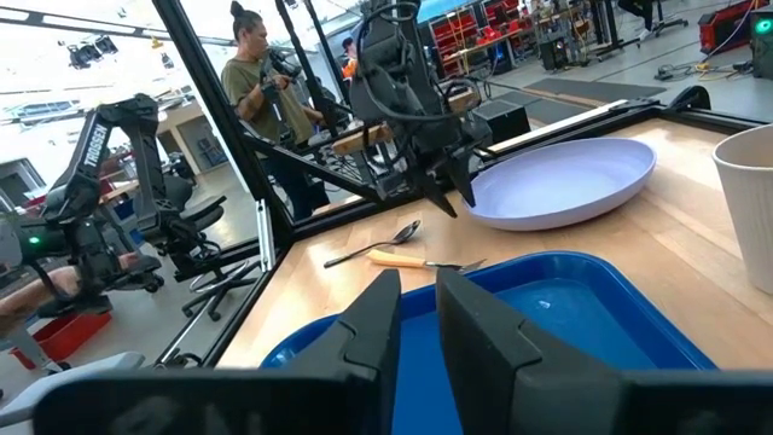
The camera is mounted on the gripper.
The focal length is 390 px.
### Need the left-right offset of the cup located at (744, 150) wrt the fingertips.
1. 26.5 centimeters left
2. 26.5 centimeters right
2

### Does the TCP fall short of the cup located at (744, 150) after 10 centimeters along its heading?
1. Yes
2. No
1

